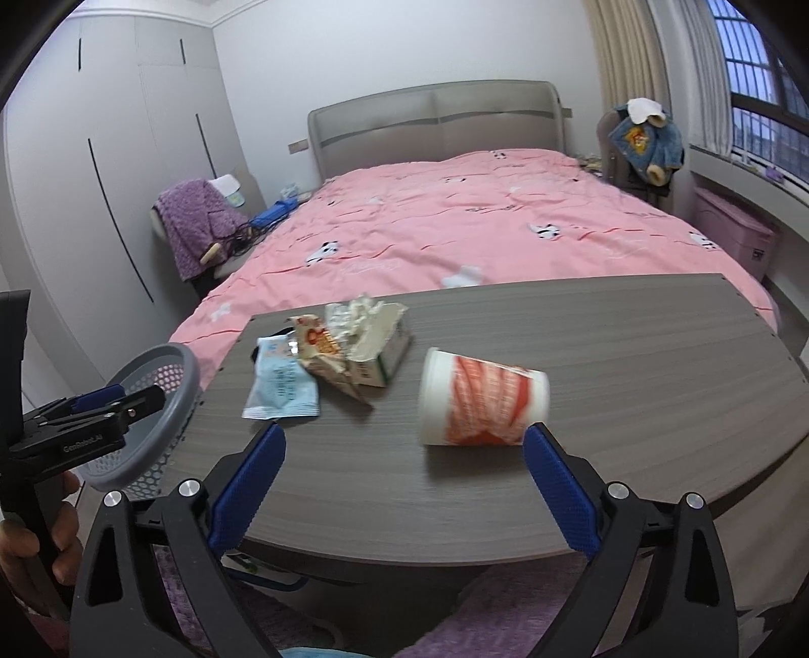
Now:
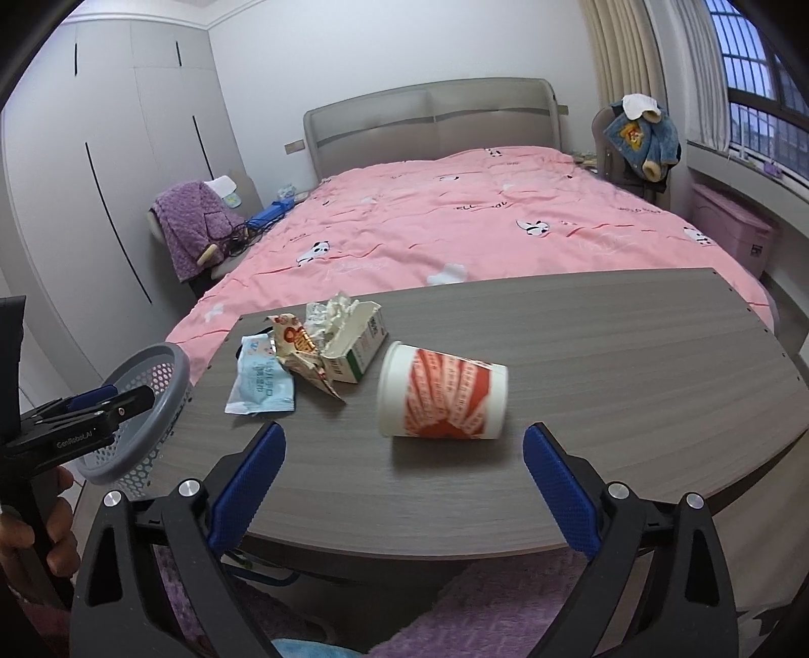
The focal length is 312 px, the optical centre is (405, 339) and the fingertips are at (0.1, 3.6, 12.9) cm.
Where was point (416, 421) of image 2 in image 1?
[458, 433]
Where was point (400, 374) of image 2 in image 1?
[441, 382]
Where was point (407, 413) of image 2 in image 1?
[449, 424]
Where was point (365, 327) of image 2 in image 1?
[392, 330]
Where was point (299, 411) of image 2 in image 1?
[323, 416]
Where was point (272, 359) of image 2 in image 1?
[292, 362]
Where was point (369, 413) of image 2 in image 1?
[399, 418]
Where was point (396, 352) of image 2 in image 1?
[435, 358]
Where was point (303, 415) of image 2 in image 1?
[328, 420]
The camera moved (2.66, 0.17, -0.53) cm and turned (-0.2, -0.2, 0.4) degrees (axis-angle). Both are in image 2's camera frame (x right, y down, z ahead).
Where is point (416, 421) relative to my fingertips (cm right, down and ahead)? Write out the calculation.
Match in image 1: (458, 433)
Lens distortion: small
With the camera's turn undone = (458, 433) rotated by (0.2, 0.2, -0.4) degrees = (460, 431)
Disparity in x = 460 - 416 = 44 px
Pixels from centre = 460 - 405 = 55 px
Depth = (focal length * move right - pixels from centre * move ahead) / disparity = (312 * 2.66 - 55 * (-0.53)) / 44 = (829.92 - (-29.15)) / 44 = 859.07 / 44 = 19.5 cm
Right of the camera: about 0.7 cm
Down from the camera: about 5.3 cm
Offset = (right, down, depth) - fingertips = (0.7, 5.3, 19.5) - (0.1, 3.6, 12.9) = (0.6, 1.7, 6.6) cm
Between the fingers? no
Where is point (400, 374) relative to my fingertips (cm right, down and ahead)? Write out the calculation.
Match in image 1: (441, 382)
Lens distortion: small
With the camera's turn undone = (441, 382) rotated by (0.2, 0.2, -0.4) degrees = (442, 381)
Disparity in x = 442 - 400 = 42 px
Pixels from centre = 442 - 405 = 37 px
Depth = (focal length * move right - pixels from centre * move ahead) / disparity = (312 * 2.66 - 37 * (-0.53)) / 42 = (829.92 - (-19.61)) / 42 = 849.53 / 42 = 20.2 cm
Right of the camera = (x - centre x) * depth / focal length = (400 - 405) * 20.2 / 312 = -0.3 cm
Down from the camera = (y - centre y) * depth / focal length = (374 - 339) * 20.2 / 312 = 2.3 cm
Offset = (right, down, depth) - fingertips = (-0.3, 2.3, 20.2) - (0.1, 3.6, 12.9) = (-0.4, -1.3, 7.3) cm
Between the fingers? no
